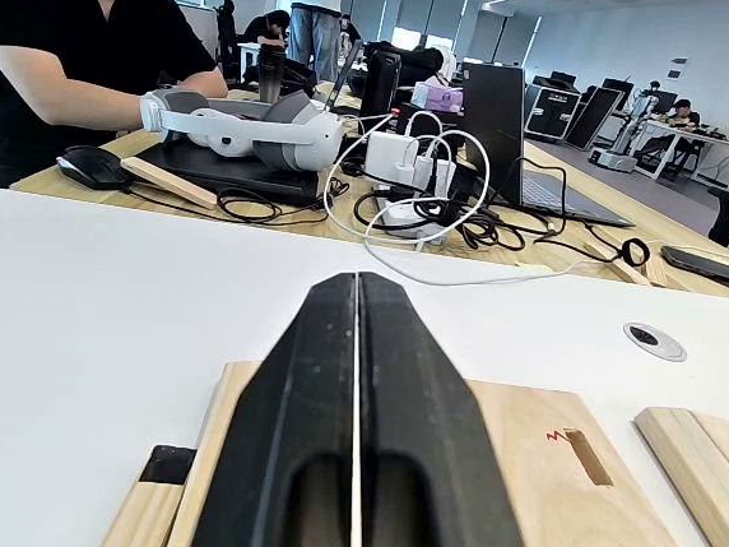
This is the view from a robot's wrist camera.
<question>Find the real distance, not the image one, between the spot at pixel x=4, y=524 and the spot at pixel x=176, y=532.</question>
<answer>0.08 m.</answer>
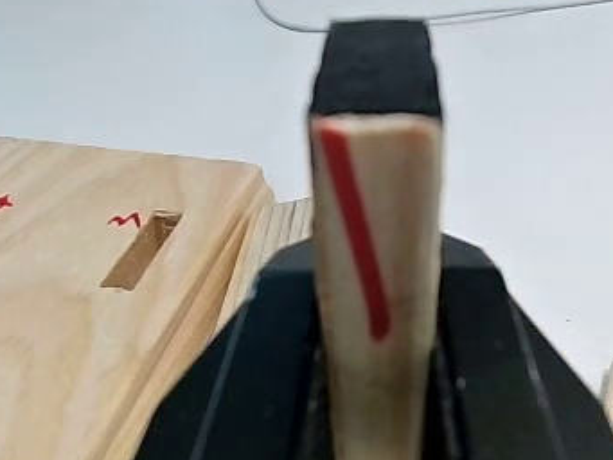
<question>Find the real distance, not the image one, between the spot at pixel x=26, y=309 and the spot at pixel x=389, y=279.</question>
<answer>0.17 m.</answer>
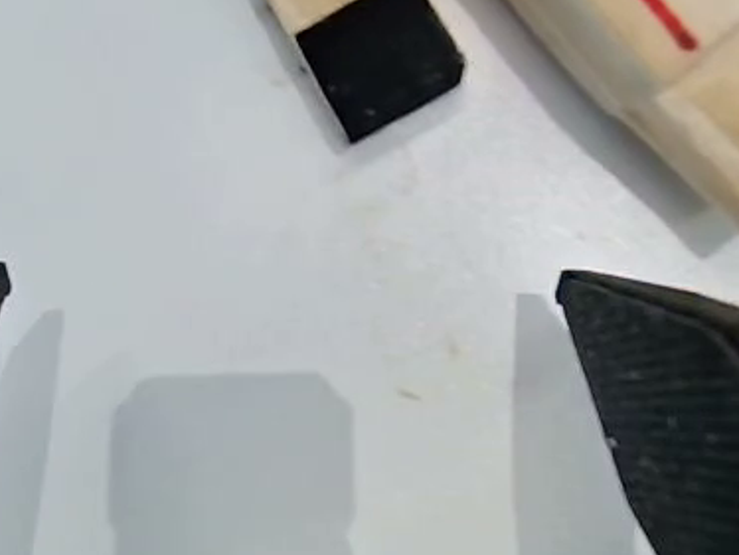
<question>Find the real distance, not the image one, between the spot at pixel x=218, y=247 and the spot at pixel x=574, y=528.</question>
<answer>0.08 m.</answer>
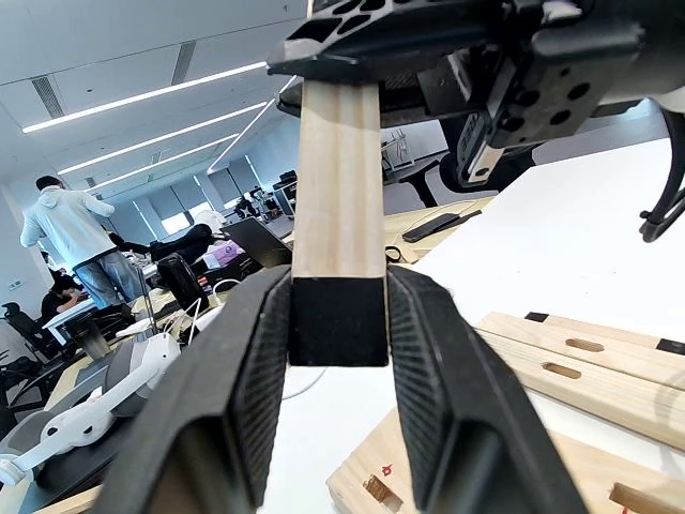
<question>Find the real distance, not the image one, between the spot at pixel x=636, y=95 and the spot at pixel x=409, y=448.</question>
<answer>0.16 m.</answer>
